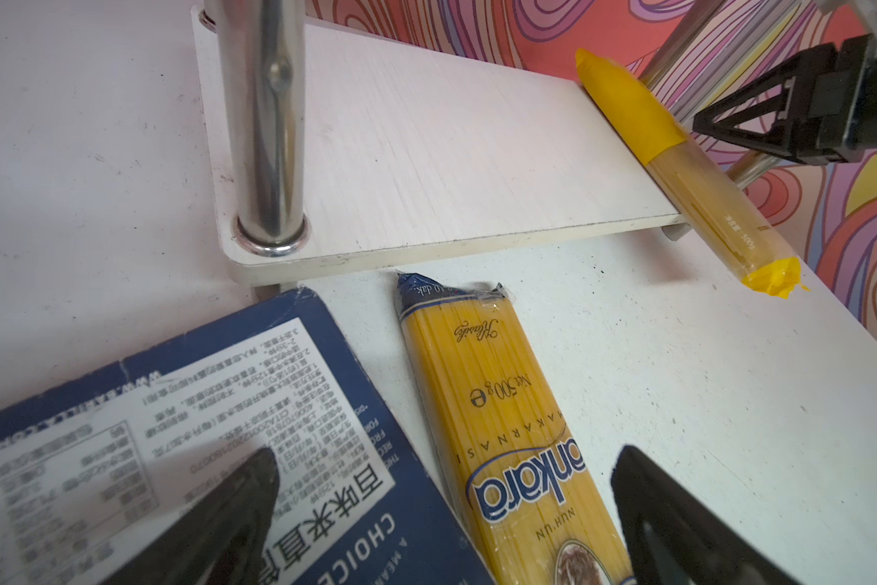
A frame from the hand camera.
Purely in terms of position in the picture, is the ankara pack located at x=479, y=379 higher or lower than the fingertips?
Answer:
Higher.
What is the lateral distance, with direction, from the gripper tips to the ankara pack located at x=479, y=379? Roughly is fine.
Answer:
Right by 2 cm.
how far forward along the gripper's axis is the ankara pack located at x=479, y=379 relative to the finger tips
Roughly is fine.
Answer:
9 cm.
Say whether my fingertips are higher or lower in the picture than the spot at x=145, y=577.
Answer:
Higher.
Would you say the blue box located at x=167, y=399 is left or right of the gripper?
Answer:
Left.
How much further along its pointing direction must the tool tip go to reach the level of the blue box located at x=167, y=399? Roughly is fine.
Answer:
1 cm.
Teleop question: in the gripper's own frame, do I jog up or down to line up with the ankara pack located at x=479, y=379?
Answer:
Down.
